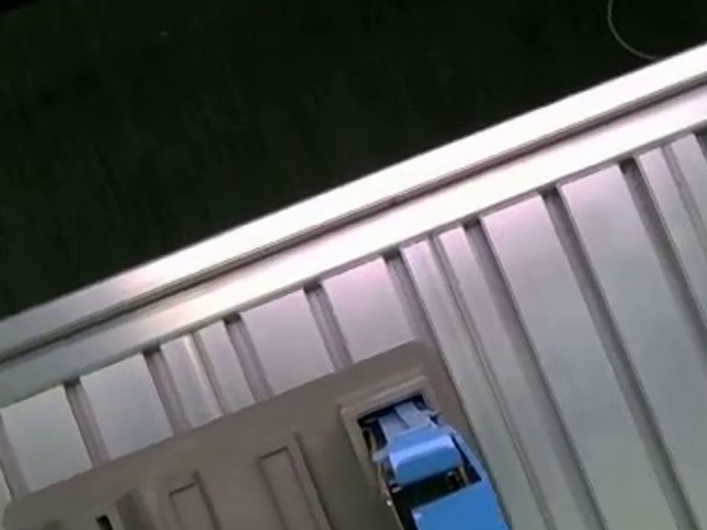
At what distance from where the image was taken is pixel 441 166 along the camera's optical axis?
1.132 feet

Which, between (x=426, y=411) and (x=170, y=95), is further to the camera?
(x=170, y=95)

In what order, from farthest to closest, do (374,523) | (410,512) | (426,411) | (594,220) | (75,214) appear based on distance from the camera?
(75,214), (594,220), (374,523), (426,411), (410,512)

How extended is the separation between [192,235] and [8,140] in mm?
329

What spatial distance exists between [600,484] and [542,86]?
0.93 metres

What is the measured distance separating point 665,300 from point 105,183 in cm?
98.4

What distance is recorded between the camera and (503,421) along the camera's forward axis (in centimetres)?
33.5

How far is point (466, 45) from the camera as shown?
1.17m

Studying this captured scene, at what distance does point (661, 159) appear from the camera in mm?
346

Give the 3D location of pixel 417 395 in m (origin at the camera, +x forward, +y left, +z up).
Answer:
(0.298, -0.026, -0.053)

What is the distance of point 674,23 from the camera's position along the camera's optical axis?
117.8 cm

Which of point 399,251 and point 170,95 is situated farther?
point 170,95

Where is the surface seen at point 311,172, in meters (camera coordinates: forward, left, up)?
(1.151, 0.064, 0.144)

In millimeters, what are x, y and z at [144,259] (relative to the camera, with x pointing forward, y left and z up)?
(1139, 322, 8)

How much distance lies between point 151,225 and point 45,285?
187 mm

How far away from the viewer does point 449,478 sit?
0.18m

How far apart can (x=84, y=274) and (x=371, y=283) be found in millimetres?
903

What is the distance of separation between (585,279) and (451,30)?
917mm

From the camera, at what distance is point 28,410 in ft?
1.10

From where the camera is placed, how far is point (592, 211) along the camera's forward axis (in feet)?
1.13

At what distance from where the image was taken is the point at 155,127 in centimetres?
116.4

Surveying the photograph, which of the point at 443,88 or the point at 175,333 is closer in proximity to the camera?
the point at 175,333

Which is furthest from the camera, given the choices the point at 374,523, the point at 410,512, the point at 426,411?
the point at 374,523
